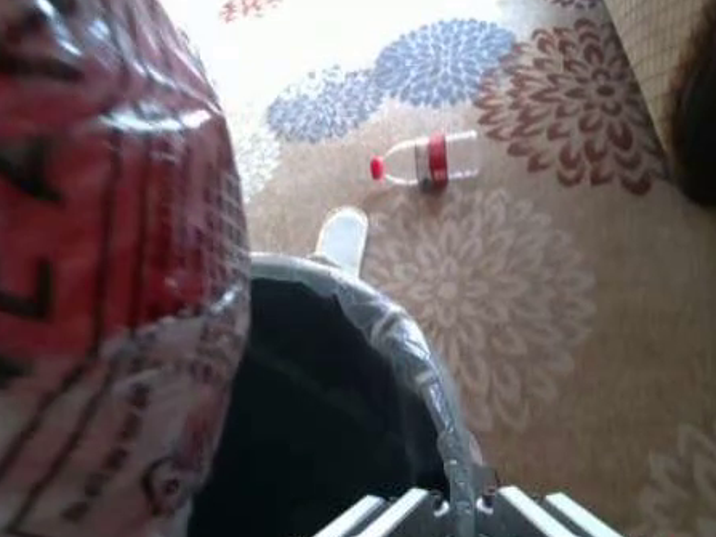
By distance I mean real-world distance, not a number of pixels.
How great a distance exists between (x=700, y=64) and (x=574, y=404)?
1.389 feet

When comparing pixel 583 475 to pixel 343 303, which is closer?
pixel 343 303

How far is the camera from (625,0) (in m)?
0.99

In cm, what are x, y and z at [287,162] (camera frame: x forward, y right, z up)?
(114.0, -14.3, 16.4)

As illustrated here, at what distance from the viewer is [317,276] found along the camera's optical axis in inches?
9.37

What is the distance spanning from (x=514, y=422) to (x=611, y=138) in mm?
546

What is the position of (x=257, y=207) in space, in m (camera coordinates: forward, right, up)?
(1.057, -0.191, 0.086)

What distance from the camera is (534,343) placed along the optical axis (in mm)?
713

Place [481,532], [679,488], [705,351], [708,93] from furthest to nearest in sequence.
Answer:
1. [708,93]
2. [705,351]
3. [679,488]
4. [481,532]

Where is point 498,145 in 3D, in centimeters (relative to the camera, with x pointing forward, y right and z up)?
(102.6, 28.2, 18.3)

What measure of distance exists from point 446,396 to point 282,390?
8.8 centimetres

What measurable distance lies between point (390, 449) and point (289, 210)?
0.84 m

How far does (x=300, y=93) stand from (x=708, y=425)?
1038 mm

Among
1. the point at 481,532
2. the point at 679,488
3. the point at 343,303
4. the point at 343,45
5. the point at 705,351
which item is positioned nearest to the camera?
the point at 481,532

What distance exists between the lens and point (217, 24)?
1709 millimetres

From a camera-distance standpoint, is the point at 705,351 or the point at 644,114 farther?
the point at 644,114

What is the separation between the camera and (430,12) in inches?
58.31

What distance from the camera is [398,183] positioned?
1013 mm

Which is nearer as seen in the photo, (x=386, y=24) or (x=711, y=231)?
(x=711, y=231)

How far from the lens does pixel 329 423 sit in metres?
0.24

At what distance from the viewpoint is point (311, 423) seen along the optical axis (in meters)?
0.24

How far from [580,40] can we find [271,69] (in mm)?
787

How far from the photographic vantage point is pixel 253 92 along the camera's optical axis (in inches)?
54.27
